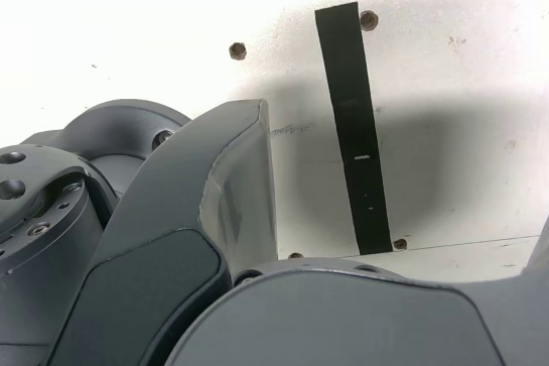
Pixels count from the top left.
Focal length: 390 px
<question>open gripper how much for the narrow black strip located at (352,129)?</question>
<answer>20 mm</answer>
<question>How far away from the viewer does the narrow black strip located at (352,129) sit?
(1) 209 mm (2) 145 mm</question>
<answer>(1)</answer>
